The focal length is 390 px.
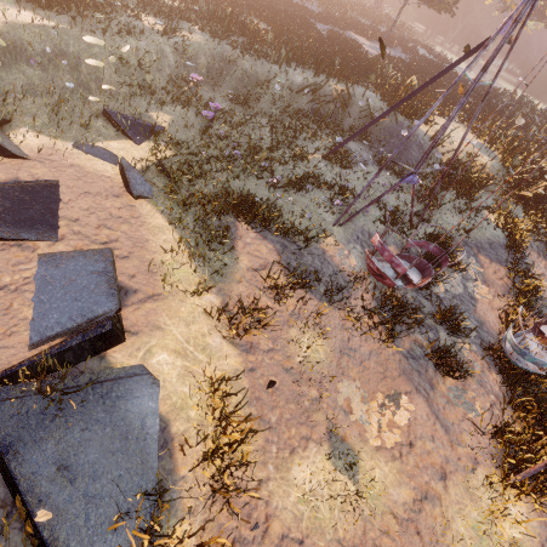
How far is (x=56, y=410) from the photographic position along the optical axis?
4576 millimetres

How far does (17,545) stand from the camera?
3966 mm

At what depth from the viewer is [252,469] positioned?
4.89m

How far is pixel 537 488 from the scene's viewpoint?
6301mm

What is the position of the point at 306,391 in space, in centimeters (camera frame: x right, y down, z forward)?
(53, 183, 640)

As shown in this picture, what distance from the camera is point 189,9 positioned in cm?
1503

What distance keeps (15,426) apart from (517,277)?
1185 centimetres

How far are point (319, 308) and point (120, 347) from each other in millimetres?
3661

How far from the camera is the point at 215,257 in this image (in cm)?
709

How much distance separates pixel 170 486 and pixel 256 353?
227 cm

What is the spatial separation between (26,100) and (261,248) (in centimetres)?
670

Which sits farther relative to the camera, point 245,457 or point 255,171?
point 255,171

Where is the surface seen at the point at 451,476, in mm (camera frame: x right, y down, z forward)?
(2687, 3001, 6169)

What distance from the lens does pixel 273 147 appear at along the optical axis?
1119 centimetres

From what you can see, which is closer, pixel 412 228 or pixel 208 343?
pixel 208 343

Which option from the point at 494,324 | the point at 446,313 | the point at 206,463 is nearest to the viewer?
the point at 206,463

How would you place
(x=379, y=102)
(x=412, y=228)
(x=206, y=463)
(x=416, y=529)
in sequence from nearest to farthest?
(x=206, y=463), (x=416, y=529), (x=412, y=228), (x=379, y=102)

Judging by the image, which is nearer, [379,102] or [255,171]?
[255,171]

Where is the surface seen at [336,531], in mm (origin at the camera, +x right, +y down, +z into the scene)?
(769, 3087, 5057)

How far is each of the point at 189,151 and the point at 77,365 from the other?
20.4 ft

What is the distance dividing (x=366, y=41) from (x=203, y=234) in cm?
2697

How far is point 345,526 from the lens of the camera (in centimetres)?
502

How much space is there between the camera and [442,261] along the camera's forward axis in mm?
9199
